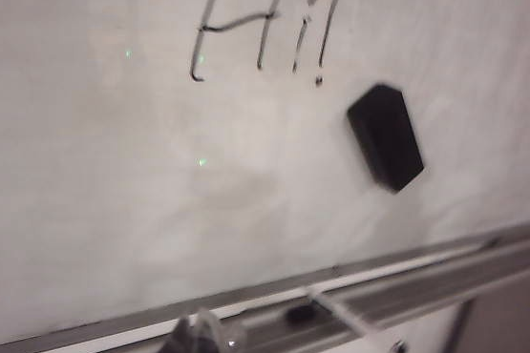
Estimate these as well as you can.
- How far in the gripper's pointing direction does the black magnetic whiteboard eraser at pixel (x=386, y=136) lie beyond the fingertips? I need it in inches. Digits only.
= 13.3
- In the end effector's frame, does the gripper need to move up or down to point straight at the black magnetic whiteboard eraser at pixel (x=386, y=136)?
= down
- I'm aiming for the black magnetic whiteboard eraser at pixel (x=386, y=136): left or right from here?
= right
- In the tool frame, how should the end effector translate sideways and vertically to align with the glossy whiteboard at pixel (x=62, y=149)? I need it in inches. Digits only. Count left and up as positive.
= [4.7, -2.7]
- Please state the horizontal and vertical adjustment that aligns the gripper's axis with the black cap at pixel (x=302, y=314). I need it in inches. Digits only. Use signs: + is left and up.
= [-3.4, -12.4]
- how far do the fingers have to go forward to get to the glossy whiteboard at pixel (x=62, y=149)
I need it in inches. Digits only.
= 8.6
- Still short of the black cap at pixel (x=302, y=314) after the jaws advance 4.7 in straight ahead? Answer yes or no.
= yes
